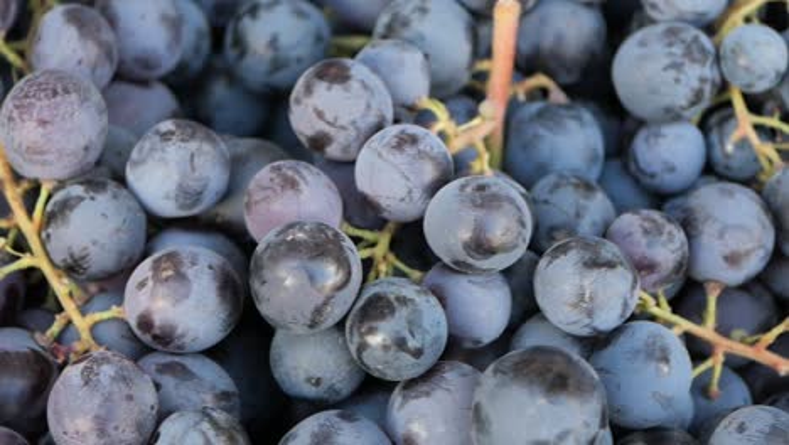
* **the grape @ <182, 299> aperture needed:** 16 mm
